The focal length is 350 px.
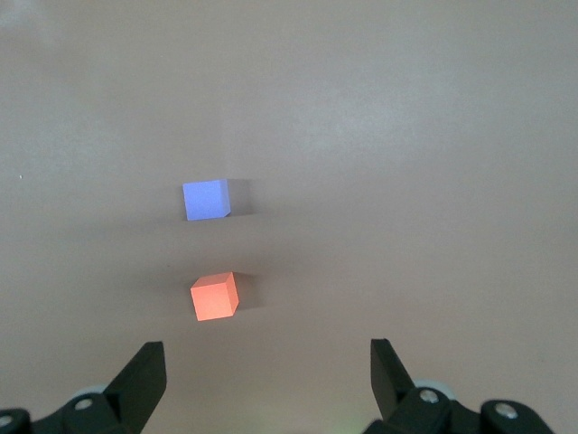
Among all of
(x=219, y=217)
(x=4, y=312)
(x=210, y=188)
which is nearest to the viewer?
(x=210, y=188)

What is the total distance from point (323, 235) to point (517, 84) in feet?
1.334

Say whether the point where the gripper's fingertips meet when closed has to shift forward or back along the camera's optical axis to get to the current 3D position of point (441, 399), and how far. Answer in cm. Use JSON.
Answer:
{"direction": "back", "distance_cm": 6.3}

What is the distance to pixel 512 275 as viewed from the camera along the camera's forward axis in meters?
0.631

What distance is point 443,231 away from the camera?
62.0 cm

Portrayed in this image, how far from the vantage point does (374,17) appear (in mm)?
559

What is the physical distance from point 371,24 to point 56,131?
0.568 m

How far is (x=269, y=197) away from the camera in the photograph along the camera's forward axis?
61.9 centimetres

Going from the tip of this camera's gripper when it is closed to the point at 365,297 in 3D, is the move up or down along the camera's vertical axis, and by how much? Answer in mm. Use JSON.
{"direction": "down", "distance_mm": 86}

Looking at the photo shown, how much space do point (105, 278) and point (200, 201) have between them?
10.49 inches

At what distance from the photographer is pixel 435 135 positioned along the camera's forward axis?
0.590 m

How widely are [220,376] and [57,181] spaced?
47.7 centimetres

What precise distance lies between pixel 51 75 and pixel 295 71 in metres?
0.418

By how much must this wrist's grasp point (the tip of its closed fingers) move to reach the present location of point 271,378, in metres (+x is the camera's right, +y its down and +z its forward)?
(-0.028, 0.255, 0.522)

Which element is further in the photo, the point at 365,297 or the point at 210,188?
the point at 365,297

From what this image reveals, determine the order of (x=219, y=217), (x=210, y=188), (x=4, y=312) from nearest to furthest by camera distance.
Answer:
(x=210, y=188)
(x=219, y=217)
(x=4, y=312)

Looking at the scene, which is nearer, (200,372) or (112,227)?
(112,227)

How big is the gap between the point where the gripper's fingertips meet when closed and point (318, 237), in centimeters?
47.0

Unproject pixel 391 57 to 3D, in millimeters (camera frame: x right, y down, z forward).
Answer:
(164, -264, 570)

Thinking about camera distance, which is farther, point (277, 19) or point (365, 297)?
point (365, 297)

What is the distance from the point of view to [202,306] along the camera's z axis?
59.6 cm

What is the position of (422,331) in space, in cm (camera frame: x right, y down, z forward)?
(24.7, 21.3, 65.7)

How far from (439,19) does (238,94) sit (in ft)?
1.136

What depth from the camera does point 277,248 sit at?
63.6 cm

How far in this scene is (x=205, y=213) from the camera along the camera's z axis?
0.567 metres

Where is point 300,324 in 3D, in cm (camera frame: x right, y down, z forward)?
(1.7, 20.0, 66.2)

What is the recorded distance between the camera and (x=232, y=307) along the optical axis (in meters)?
0.599
